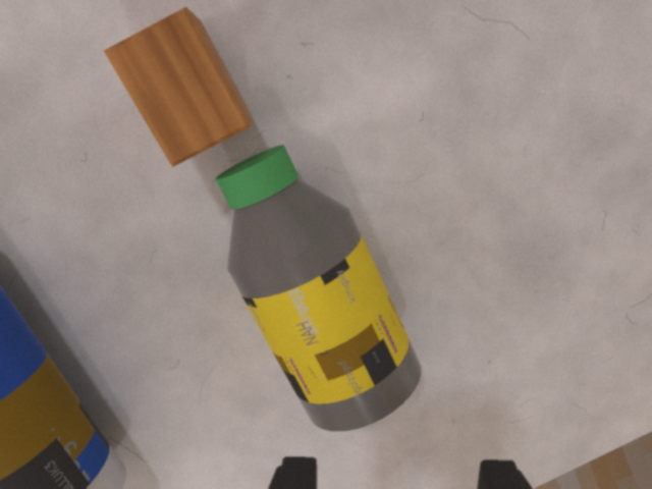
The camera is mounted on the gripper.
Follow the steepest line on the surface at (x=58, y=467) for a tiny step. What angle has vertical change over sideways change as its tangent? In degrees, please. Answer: 49
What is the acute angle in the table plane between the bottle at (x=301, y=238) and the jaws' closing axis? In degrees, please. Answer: 65
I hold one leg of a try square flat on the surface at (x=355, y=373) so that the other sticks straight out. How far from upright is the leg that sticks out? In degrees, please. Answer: 4
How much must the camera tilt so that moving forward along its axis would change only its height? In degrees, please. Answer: 17
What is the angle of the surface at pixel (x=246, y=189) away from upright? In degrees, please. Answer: 71
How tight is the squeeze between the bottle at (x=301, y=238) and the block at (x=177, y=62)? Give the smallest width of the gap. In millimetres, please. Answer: 12
